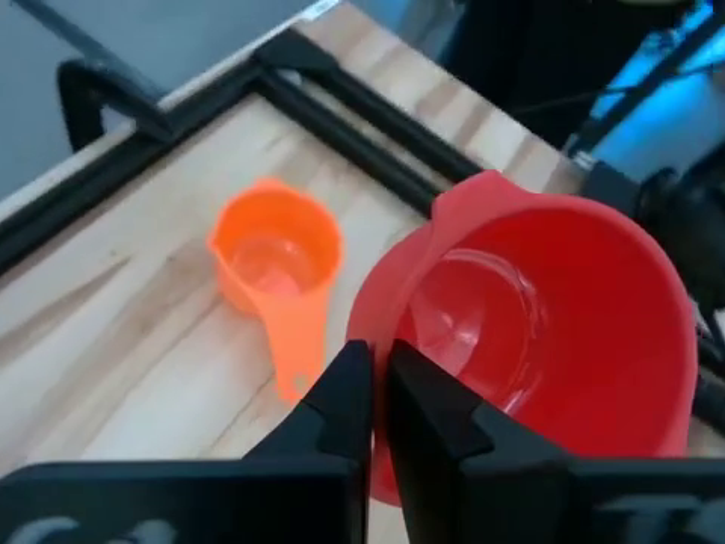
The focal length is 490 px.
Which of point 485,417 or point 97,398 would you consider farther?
point 97,398

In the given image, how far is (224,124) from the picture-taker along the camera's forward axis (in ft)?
1.365

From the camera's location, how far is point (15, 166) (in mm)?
1180

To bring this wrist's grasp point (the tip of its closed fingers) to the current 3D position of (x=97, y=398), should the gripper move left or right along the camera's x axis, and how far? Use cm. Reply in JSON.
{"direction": "left", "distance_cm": 16.5}

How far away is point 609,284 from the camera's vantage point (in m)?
0.132

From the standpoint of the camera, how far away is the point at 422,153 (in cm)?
45.8

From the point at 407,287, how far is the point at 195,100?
0.363 m

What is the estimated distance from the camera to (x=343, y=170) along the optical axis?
437 mm

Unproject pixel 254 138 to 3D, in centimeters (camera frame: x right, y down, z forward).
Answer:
(-9.5, -11.6, 42.1)

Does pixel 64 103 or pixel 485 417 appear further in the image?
pixel 64 103

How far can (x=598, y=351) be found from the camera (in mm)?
138

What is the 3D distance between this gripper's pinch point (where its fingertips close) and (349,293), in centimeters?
26.7

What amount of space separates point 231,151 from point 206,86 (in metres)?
0.062

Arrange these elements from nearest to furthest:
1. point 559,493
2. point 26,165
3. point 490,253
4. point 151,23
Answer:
point 559,493 → point 490,253 → point 26,165 → point 151,23

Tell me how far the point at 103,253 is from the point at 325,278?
0.156 meters

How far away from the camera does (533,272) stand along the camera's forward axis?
5.54 inches

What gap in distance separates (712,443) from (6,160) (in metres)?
1.479

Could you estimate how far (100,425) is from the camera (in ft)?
0.917

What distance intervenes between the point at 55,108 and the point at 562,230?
155.1cm

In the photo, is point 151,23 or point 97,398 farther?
point 151,23

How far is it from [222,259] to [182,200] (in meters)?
0.097

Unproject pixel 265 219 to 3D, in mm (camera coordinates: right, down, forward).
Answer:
(-71, -38, 350)

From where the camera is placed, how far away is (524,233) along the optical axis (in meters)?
0.127

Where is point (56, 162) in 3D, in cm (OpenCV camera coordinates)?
(-79.8, -28.6, 121.8)

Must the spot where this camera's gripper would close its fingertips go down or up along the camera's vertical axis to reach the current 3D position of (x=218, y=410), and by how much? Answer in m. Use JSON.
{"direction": "down", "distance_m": 0.068}

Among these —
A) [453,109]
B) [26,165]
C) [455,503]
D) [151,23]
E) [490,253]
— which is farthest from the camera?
[151,23]

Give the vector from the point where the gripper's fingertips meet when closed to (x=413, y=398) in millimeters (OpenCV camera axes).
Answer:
(5, 0, -32)
